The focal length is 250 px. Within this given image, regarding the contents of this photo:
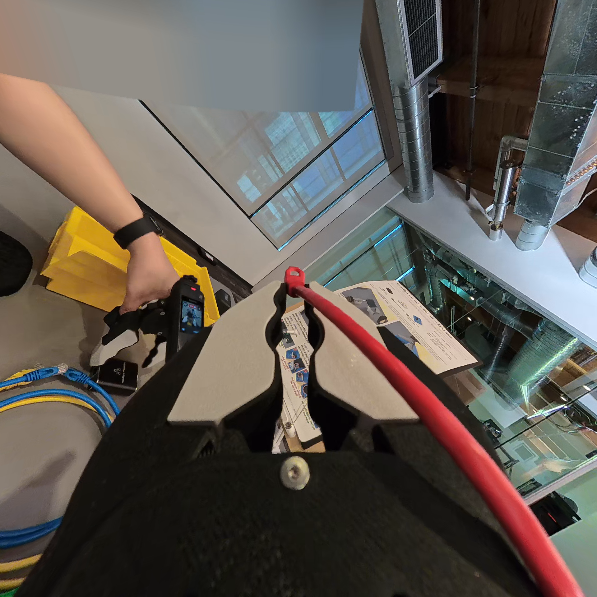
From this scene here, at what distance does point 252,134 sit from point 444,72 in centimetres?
200.8

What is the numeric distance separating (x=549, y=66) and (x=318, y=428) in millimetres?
2216

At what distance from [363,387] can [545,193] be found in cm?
272.3

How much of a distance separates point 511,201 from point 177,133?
3.260 metres

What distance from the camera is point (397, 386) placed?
2.62 inches

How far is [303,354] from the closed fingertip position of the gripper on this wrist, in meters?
0.423

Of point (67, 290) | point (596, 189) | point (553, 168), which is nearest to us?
point (67, 290)

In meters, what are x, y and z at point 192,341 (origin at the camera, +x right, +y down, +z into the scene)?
(-0.038, 0.015, 0.089)

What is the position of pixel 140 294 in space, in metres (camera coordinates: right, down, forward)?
(-0.227, -0.006, 0.360)

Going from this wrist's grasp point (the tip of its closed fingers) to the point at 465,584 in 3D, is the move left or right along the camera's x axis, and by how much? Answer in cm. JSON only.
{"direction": "right", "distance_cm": 2.6}

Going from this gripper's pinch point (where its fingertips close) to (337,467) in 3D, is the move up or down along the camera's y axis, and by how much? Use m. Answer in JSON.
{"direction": "down", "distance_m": 0.041}

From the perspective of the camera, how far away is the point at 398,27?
1.868 m

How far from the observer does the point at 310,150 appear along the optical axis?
121.81 inches

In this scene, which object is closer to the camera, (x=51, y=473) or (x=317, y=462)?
(x=317, y=462)

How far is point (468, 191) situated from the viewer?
2904 millimetres

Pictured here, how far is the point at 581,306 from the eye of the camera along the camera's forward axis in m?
2.124

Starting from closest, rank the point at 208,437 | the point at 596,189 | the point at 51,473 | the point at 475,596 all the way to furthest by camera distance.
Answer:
the point at 475,596 < the point at 208,437 < the point at 51,473 < the point at 596,189

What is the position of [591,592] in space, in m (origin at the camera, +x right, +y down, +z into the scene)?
(2.823, 2.835, 2.416)

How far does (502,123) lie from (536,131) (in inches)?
50.75

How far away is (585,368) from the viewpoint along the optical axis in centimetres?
315.6

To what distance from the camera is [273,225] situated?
3575mm

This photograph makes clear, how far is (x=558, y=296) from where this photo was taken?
2.232m

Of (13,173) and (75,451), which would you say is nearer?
(75,451)

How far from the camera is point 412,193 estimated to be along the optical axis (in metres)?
3.323

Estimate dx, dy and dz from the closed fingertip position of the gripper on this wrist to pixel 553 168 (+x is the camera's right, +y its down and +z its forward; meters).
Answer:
(1.757, -0.888, 1.577)

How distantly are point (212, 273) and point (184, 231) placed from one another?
0.600 m

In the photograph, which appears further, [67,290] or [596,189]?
[596,189]
